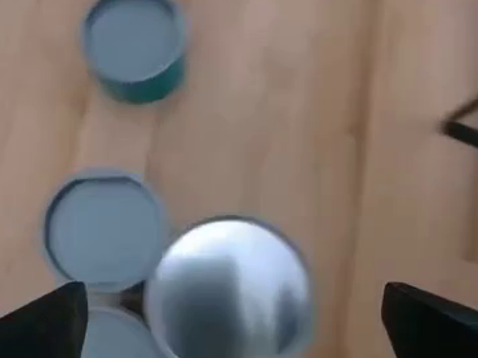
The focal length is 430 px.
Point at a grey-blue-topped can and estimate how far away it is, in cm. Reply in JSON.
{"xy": [134, 28], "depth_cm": 26.2}
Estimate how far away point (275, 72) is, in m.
0.288
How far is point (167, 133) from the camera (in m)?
0.281
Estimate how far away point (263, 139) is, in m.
0.280
